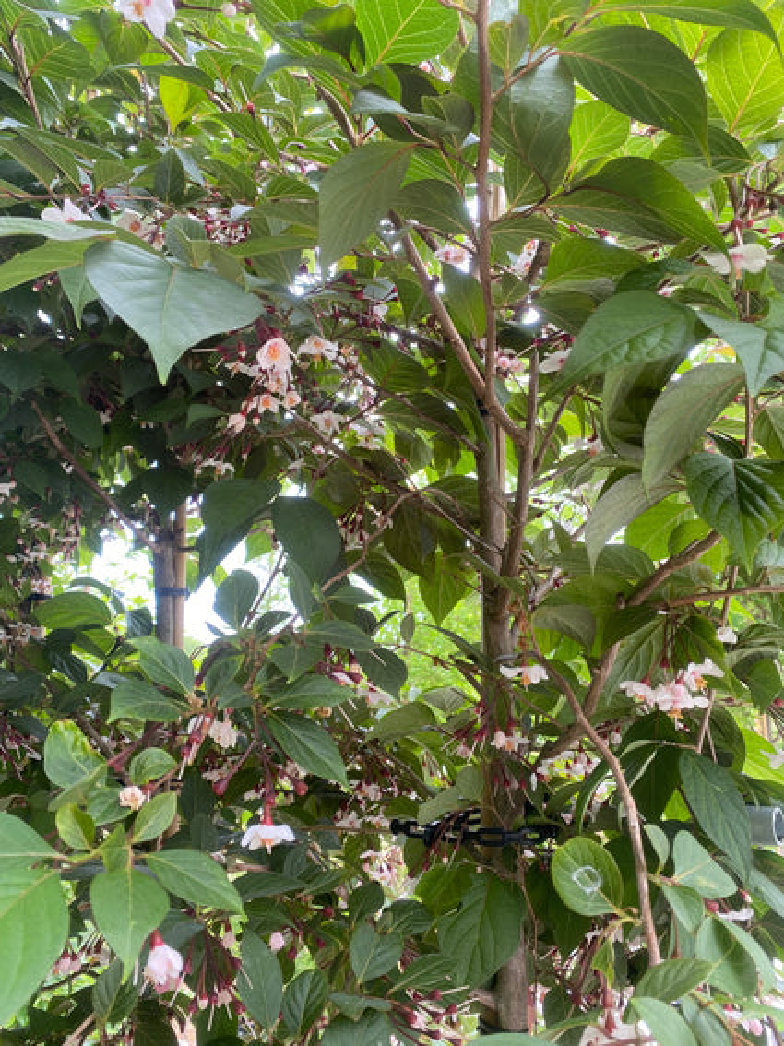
How far away does the black zip tie at pixel (x=473, y=831) sit from the point where this was shot (centimeters)? Answer in JSON.

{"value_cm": 116.2}

Longest visible extent of the flower cluster at pixel (x=676, y=689) (centimeters)? Answer in JSON.

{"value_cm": 7.3}

Judging by the image, how wide do you think the green leaf at pixel (x=166, y=299) is (centimeters)? Answer in JSON.

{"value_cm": 6.5}

What is the real-world size of the white flower at pixel (x=738, y=259) at its longest (centimeters)? Answer in JSON.

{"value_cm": 4.2}

